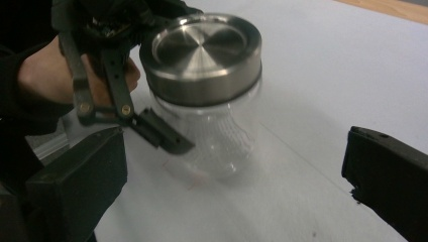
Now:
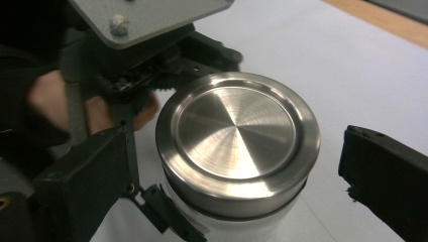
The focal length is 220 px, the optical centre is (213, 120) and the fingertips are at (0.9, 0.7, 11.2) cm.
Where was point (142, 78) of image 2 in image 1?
[123, 27]
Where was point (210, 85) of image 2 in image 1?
[179, 24]
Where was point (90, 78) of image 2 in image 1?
[79, 30]
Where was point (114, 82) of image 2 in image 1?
[100, 30]
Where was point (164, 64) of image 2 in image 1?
[138, 16]
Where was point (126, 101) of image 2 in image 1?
[113, 47]
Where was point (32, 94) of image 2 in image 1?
[21, 75]
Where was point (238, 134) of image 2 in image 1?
[203, 50]
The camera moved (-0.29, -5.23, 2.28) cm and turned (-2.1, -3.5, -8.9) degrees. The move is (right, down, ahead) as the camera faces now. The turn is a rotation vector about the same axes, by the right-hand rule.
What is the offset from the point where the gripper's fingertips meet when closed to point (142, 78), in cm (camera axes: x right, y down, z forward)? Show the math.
Match in image 1: (123, 27)
Lens distortion: small
With the camera's turn undone = (123, 27) rotated by (2.1, 3.5, 8.9) degrees = (153, 8)
Shift in y = 8 - 78 = -70 px
Pixels from centre = 8 - 120 = -112 px
Depth = (focal length * move down - pixels from centre * move ahead) / shift = (220 * (-5.23) - (-112) * 2.28) / (-70) = (-1150.6 - (-255.36)) / (-70) = -895.24 / (-70) = 12.8 cm
Right of the camera = (x - centre x) * depth / focal length = (142 - 213) * 12.8 / 220 = -4.1 cm
Down from the camera = (y - centre y) * depth / focal length = (78 - 120) * 12.8 / 220 = -2.4 cm
From the fingertips = (right, down, depth) - fingertips = (-4.1, -2.4, 12.8) - (0.9, 0.7, 11.2) = (-5.0, -3.1, 1.6) cm
Is that point where the fingertips would close? no
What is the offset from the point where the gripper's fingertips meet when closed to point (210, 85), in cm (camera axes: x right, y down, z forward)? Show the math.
Match in image 1: (179, 24)
Lens distortion: small
With the camera's turn undone = (179, 24) rotated by (2.1, 3.5, 8.9) degrees = (208, 12)
Shift in y = 12 - 85 = -73 px
Pixels from centre = 12 - 120 = -108 px
Depth = (focal length * move down - pixels from centre * move ahead) / shift = (220 * (-5.23) - (-108) * 2.28) / (-73) = (-1150.6 - (-246.24)) / (-73) = -904.36 / (-73) = 12.4 cm
Right of the camera = (x - centre x) * depth / focal length = (210 - 213) * 12.4 / 220 = -0.2 cm
Down from the camera = (y - centre y) * depth / focal length = (85 - 120) * 12.4 / 220 = -2.0 cm
From the fingertips = (right, down, depth) - fingertips = (-0.2, -2.0, 12.4) - (0.9, 0.7, 11.2) = (-1.1, -2.7, 1.2) cm
Is that point where the fingertips would close? no
